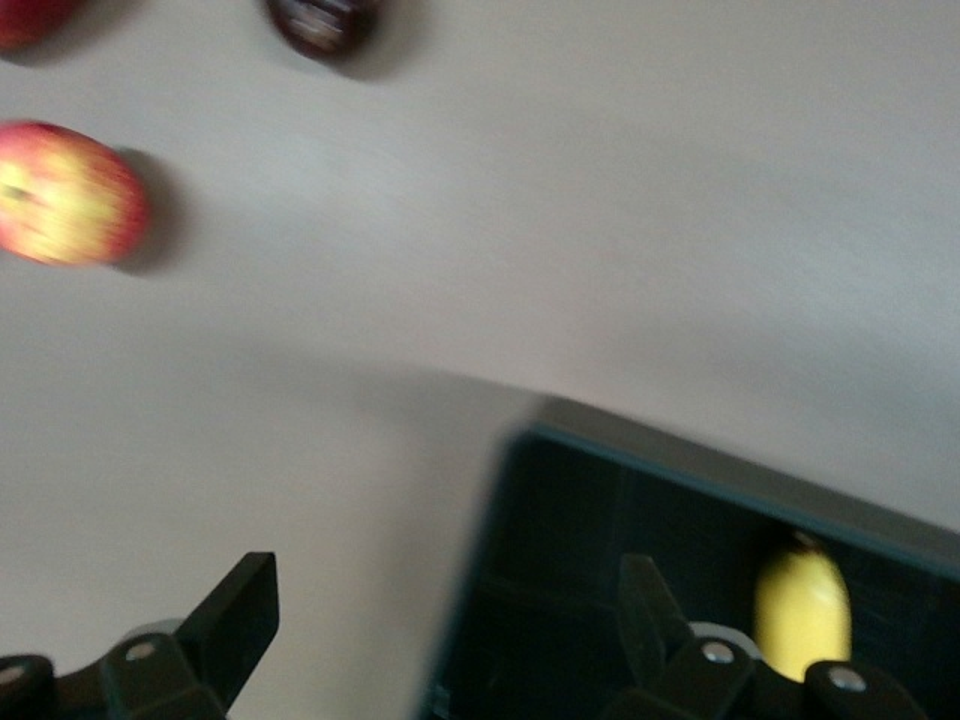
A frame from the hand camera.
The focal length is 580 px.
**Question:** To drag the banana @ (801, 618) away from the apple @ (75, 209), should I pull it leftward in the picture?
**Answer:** No.

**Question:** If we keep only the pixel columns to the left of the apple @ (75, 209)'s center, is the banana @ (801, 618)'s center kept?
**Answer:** No.

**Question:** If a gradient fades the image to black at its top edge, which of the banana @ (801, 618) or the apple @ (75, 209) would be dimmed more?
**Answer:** The apple.

